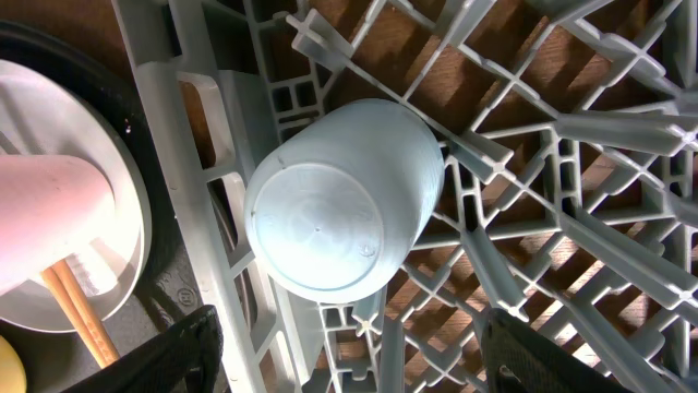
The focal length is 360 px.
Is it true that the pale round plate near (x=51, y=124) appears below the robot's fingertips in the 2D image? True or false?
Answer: false
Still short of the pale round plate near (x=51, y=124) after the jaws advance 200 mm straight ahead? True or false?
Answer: false
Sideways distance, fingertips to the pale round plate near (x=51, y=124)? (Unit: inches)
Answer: left 8
